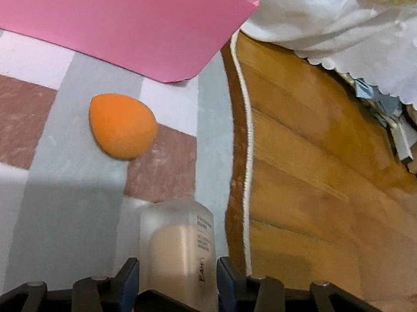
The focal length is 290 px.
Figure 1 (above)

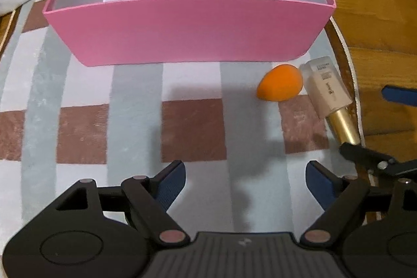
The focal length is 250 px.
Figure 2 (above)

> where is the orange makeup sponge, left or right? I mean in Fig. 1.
left
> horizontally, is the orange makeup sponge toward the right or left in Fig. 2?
right
